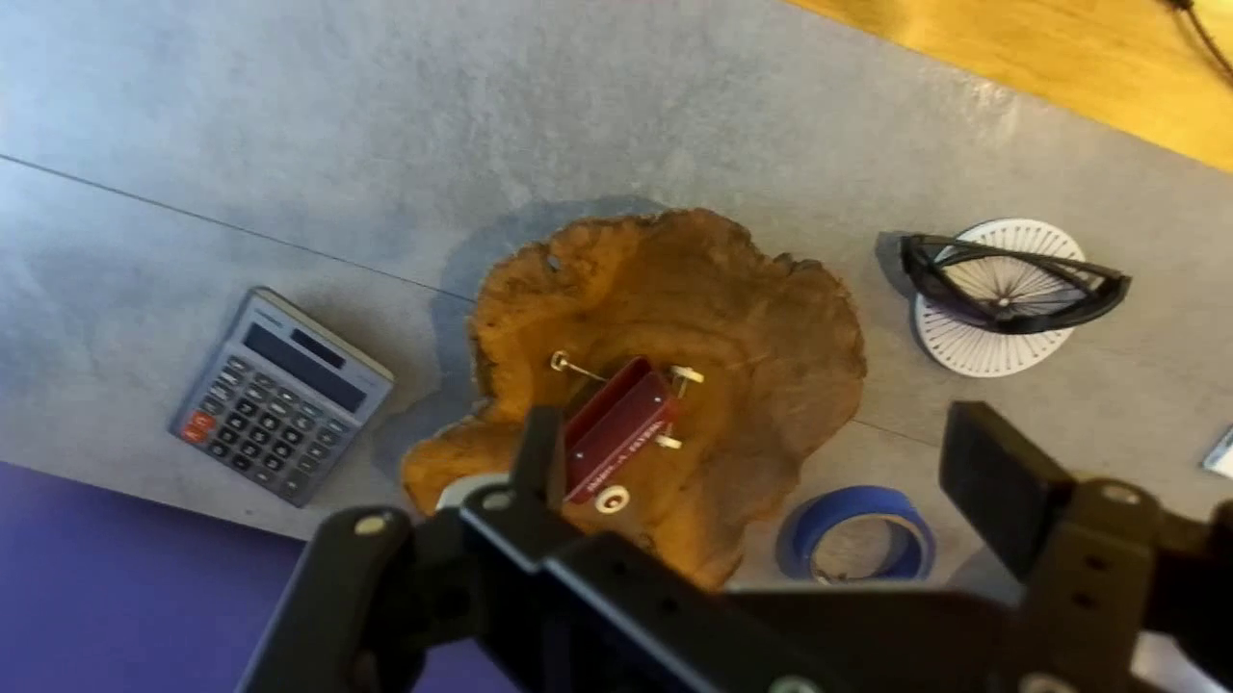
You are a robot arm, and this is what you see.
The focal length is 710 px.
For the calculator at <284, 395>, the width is 4.0 inches.
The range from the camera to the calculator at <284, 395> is 18.1 inches.
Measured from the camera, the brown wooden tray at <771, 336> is 17.2 inches away.
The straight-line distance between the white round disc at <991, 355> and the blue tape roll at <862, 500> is 5.2 inches.
